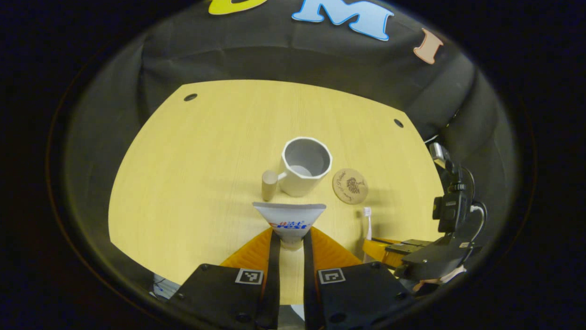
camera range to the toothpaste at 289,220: 9 cm
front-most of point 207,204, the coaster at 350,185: point 207,204
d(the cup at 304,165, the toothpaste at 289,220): 20 cm
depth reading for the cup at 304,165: 29 cm
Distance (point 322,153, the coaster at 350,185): 12 cm
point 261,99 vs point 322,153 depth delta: 20 cm
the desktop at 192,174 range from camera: 26 cm
